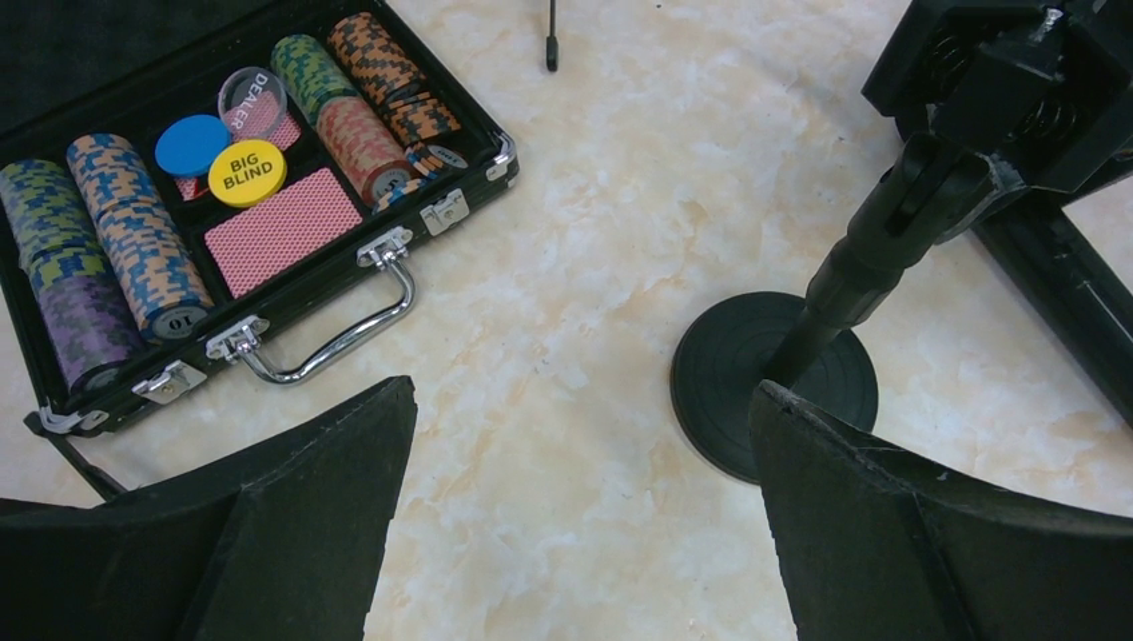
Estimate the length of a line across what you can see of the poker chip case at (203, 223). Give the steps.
True size ≈ 29.8 cm
Opposite edges: (13, 322), (465, 88)
Size in pixels = sqrt((465 - 13)^2 + (322 - 88)^2) = 509 px
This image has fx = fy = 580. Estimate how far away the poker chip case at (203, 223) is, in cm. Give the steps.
Depth = focal length * true size / size in pixels = 580 * 29.8 / 509 = 34.0 cm
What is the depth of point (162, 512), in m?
0.066
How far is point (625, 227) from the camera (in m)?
0.372
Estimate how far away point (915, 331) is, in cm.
33.1
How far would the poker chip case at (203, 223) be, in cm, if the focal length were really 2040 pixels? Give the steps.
Depth = focal length * true size / size in pixels = 2040 * 29.8 / 509 = 119.4 cm
